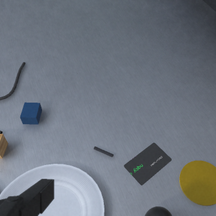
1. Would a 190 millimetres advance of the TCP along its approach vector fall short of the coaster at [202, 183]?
Yes.
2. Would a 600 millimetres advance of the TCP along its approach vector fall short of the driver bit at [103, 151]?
No.
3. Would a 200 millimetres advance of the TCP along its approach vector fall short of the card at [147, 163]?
Yes.
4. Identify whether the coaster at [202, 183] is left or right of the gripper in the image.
That's right.
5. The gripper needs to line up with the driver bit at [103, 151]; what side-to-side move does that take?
Just about 7.9 centimetres left.
